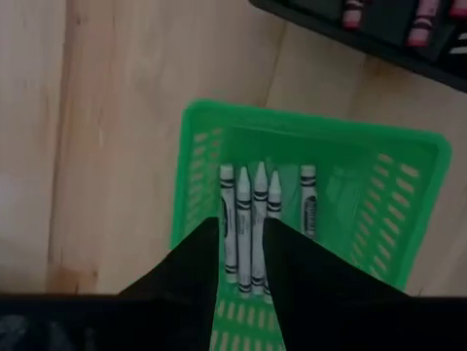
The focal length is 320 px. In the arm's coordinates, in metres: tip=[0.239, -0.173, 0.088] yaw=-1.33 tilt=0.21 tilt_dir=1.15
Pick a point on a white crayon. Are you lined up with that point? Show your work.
White crayon: at (228, 190)
Going straight down, the gripper lands at: (255, 177)
Offset right in the image ≈ -0.017 m
Offset up in the image ≈ -0.008 m
Image right, in the arm's axes = (cos(yaw), sin(yaw)) = (cos(-1.33), sin(-1.33)) = (0.238, -0.971)
Image up, in the arm's axes = (-sin(yaw), cos(yaw)) = (0.971, 0.238)
Move = offset right · image right + offset up · image up = -0.017 · (0.238, -0.971) + (-0.008) · (0.971, 0.238) = (-0.012, 0.015) m
Target = tip + move = (0.239, -0.173) + (-0.012, 0.015) = (0.227, -0.158) m
Distance to move = √((-0.012)² + 0.015²) = 0.019 m
Lined up (within 0.02 m)? 0.019 < 0.02, so yes
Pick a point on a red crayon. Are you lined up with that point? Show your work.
Red crayon: at (422, 34)
Going straight down, the gripper lands at: (255, 177)
Offset right in the image ≈ 0.083 m
Offset up in the image ≈ 0.079 m
Image right, in the arm's axes = (cos(yaw), sin(yaw)) = (cos(-1.33), sin(-1.33)) = (0.238, -0.971)
Image up, in the arm's axes = (-sin(yaw), cos(yaw)) = (0.971, 0.238)
Move = offset right · image right + offset up · image up = 0.083 · (0.238, -0.971) + 0.079 · (0.971, 0.238) = (0.096, -0.062) m
Target = tip + move = (0.239, -0.173) + (0.096, -0.062) = (0.335, -0.235) m
Distance to move = √(0.096² + (-0.062)²) = 0.114 m
Lined up (within 0.02 m)? 0.114 ≥ 0.02, so no
